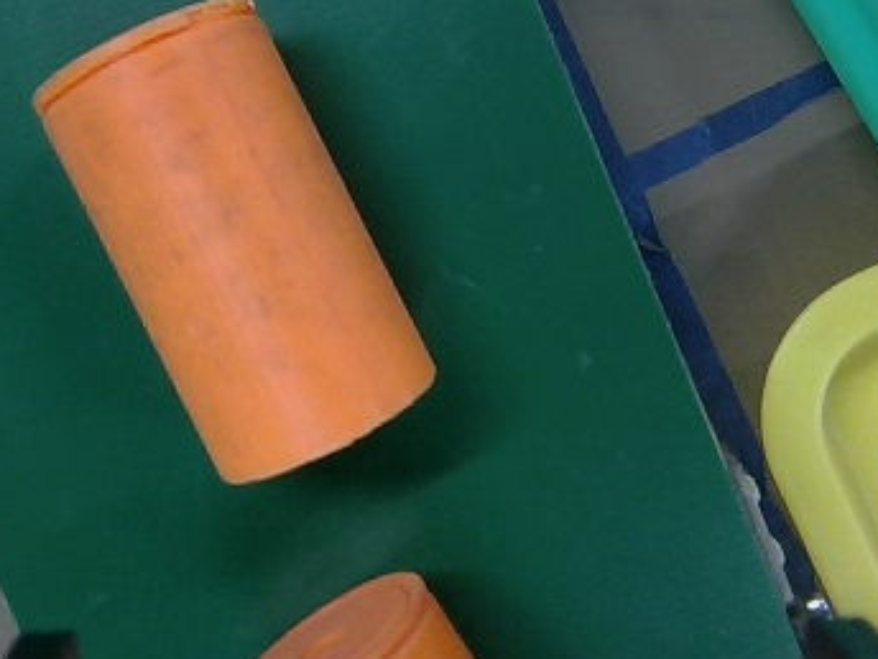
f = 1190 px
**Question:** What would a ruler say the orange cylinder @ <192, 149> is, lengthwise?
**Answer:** ~8.2 cm

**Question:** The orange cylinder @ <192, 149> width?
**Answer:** ~4.4 cm

